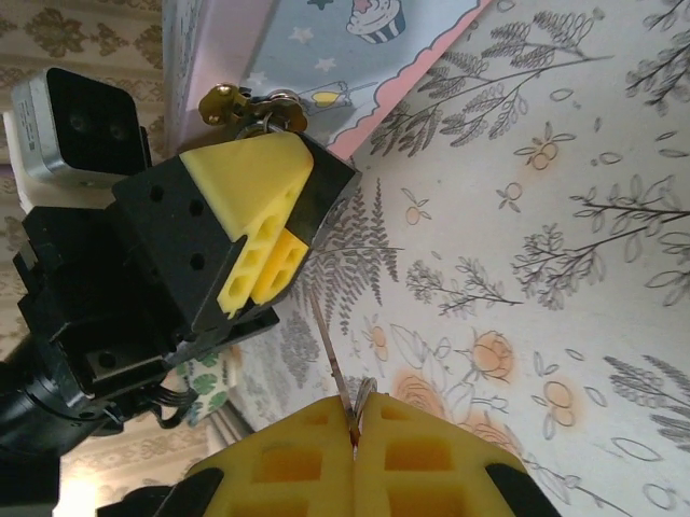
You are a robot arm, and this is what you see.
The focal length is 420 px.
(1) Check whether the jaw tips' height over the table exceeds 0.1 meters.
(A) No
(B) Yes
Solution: (A) No
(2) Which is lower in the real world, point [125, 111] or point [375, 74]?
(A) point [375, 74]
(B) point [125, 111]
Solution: (A) point [375, 74]
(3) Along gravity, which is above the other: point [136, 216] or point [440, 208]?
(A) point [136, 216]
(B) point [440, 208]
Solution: (A) point [136, 216]
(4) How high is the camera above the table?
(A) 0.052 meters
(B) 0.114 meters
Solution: (B) 0.114 meters
